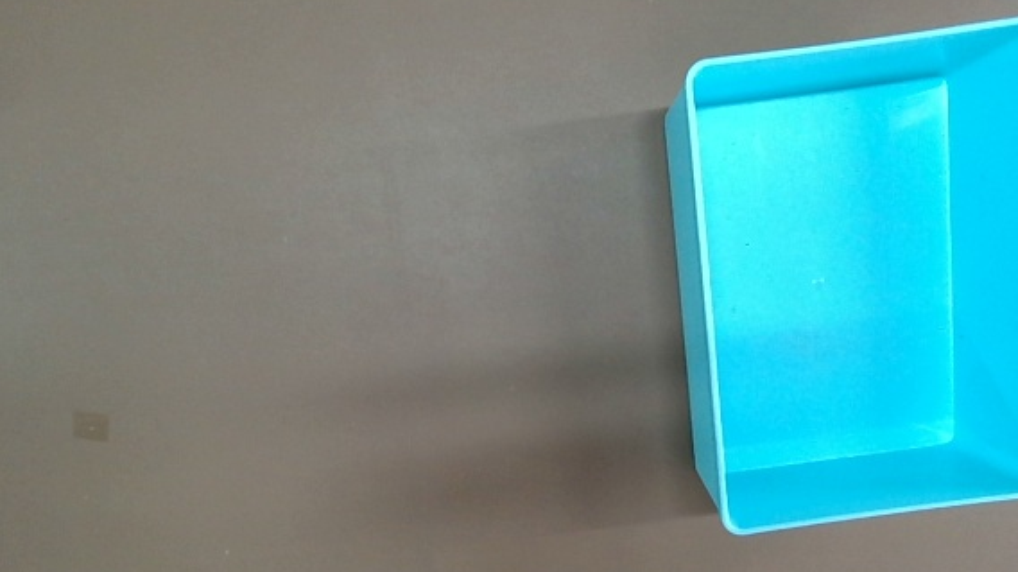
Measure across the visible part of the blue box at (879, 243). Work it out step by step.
Physical size ≈ 32.5 cm
Edges: (861, 42), (903, 509)
Size in the image = √((903 − 861)² + (509 − 42)²) = 469 px
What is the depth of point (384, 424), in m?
0.569
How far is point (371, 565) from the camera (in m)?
0.586
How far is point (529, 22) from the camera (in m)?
0.527
